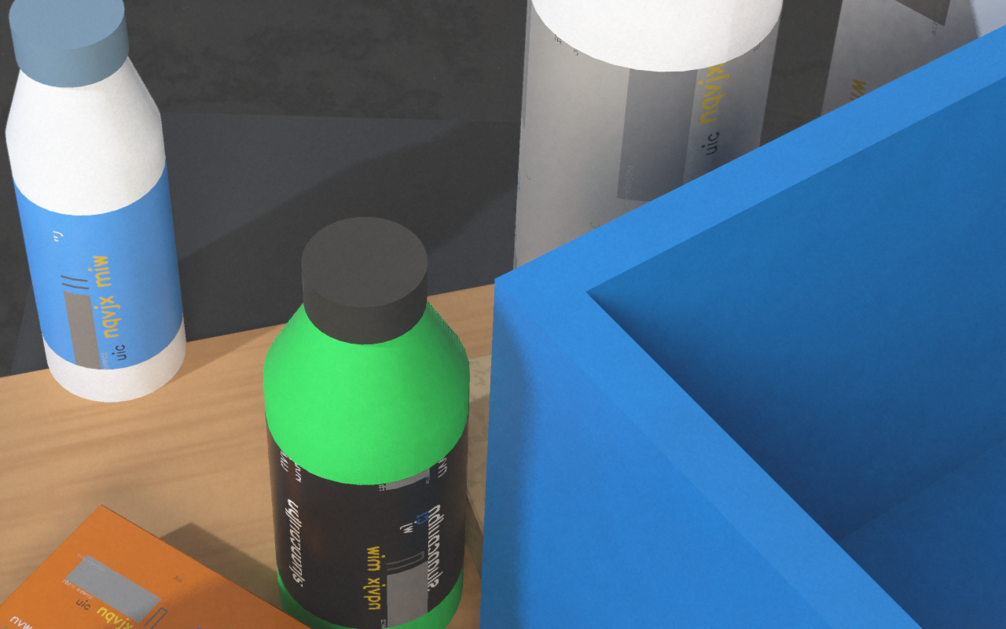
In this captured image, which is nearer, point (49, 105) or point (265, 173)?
point (49, 105)

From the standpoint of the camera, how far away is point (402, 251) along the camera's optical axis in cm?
51.4

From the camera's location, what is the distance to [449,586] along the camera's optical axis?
1.921 ft

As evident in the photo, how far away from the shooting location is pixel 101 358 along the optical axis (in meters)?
0.634

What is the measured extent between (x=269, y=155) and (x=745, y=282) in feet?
0.908

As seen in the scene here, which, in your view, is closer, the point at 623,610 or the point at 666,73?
the point at 623,610

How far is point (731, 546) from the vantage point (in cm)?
41.7

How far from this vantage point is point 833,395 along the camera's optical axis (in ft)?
1.827

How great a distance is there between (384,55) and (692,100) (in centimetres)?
126.7

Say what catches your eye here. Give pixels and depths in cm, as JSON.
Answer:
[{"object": "bottle", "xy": [368, 438], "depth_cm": 52.2}]

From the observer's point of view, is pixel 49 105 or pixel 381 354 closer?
pixel 381 354

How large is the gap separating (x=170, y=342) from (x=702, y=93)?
0.183m

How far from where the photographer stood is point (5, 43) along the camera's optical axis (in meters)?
1.813

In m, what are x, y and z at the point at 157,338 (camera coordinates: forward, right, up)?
(0.638, -0.103, -0.007)

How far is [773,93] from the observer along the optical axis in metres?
1.802

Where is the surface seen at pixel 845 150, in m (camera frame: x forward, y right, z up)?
(0.485, 0.077, 0.037)

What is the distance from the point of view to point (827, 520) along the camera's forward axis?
60.5 cm

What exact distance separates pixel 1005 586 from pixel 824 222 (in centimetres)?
16.6
